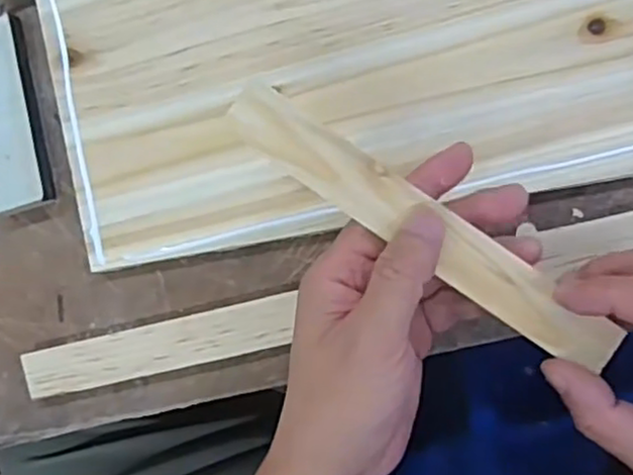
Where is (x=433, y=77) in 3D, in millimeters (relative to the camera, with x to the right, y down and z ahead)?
(64, -88, 385)

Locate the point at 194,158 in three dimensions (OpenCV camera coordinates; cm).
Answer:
(-7.0, -4.5, 39.9)

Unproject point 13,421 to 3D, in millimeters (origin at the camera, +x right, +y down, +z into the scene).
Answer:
(-178, 108, 404)

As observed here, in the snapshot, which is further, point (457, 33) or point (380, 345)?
point (457, 33)

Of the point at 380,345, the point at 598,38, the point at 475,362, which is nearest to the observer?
the point at 380,345

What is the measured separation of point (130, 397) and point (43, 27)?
221mm

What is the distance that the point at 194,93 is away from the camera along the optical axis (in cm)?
39.9

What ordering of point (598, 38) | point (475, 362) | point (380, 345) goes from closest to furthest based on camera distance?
point (380, 345) < point (598, 38) < point (475, 362)

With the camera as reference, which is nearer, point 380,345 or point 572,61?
point 380,345

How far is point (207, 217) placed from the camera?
395 mm

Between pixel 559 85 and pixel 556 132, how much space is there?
0.025m

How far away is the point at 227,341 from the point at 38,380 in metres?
0.113

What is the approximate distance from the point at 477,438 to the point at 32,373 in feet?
0.900

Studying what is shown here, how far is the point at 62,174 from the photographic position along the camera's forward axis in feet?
1.323

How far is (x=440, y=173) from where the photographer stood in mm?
320

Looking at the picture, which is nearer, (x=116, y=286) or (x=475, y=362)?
(x=116, y=286)

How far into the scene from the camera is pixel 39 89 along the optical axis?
40.9 centimetres

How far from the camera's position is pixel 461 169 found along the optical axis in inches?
12.64

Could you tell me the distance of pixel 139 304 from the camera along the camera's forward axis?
404 millimetres

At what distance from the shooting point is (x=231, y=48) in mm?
397

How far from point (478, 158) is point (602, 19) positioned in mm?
97

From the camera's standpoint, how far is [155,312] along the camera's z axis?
0.403 meters

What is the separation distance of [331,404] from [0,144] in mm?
248
